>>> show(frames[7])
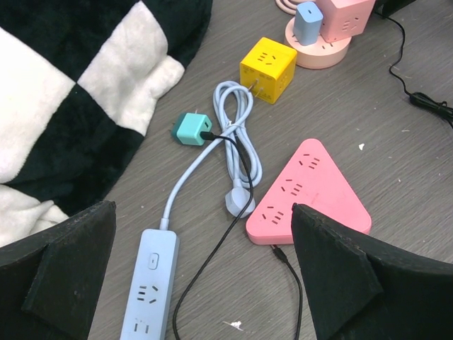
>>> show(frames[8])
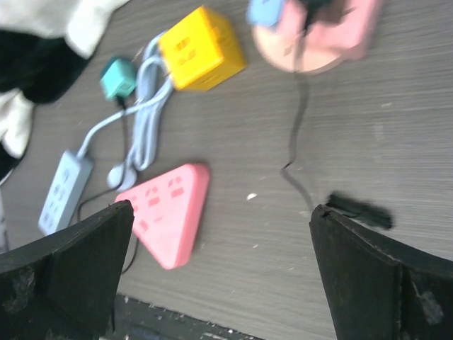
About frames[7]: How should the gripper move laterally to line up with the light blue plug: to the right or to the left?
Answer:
Right
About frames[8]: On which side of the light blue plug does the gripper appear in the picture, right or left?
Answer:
Right
